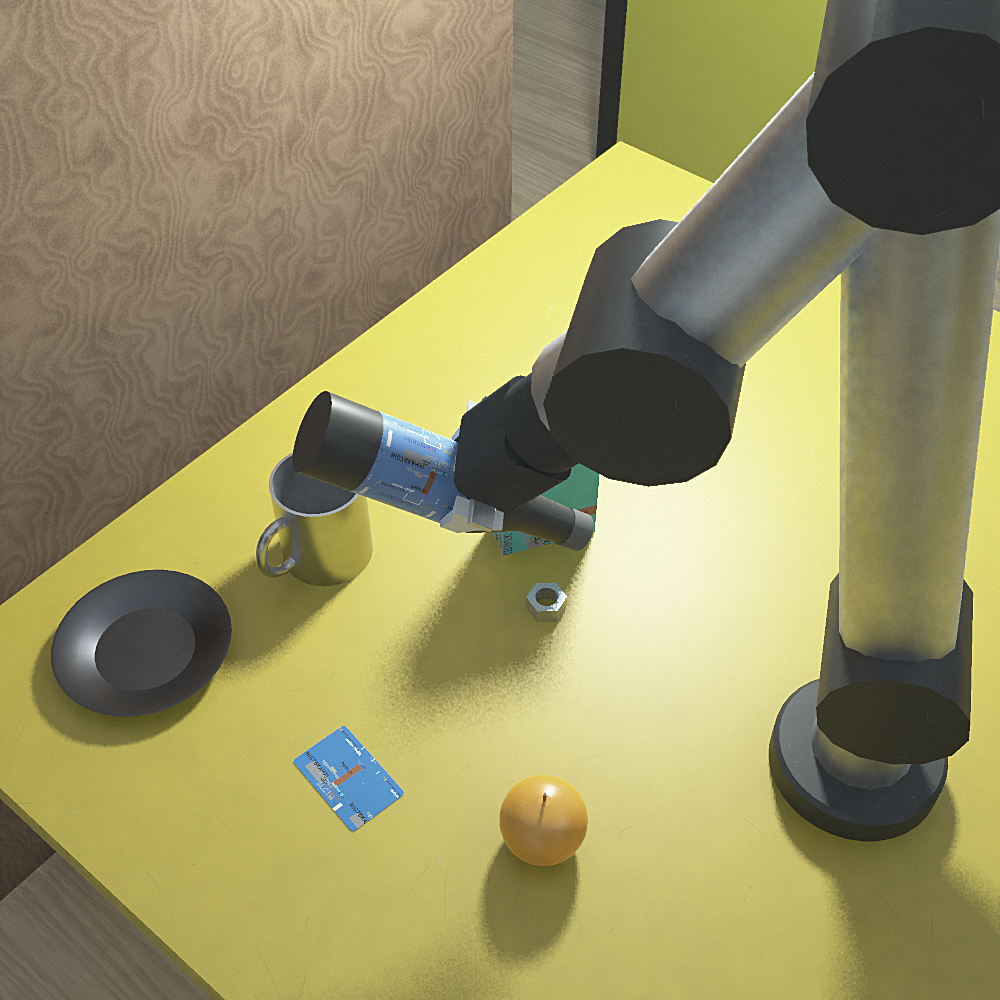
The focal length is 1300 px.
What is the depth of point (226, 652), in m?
1.15
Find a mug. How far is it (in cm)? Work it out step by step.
Position in the image: (315, 537)
Opposite edges: (274, 513), (370, 531)
Apparent span = √((370 − 274)² + (531 − 513)²) = 98 px
Physical span ≈ 9.1 cm
Distance from the camera = focal length × physical span ÷ apparent span = 1300 × 9.1 ÷ 98 = 120.7 cm
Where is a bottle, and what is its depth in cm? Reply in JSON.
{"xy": [409, 469], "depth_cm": 90.1}
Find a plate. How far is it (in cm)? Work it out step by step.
Position in the image: (141, 643)
Opposite edges: (53, 672), (228, 613)
Apparent span = √((228 − 53)² + (672 − 613)²) = 185 px
Physical span ≈ 15.8 cm
Distance from the camera = focal length × physical span ÷ apparent span = 1300 × 15.8 ÷ 185 = 111.0 cm
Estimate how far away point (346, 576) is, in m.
1.21
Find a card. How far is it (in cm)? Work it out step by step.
Position in the image: (348, 778)
Opposite edges: (324, 797), (372, 757)
Apparent span = √((372 − 324)² + (797 − 757)²) = 62 px
Physical span ≈ 5.2 cm
Distance from the camera = focal length × physical span ÷ apparent span = 1300 × 5.2 ÷ 62 = 109.0 cm
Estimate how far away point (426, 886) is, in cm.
102.1
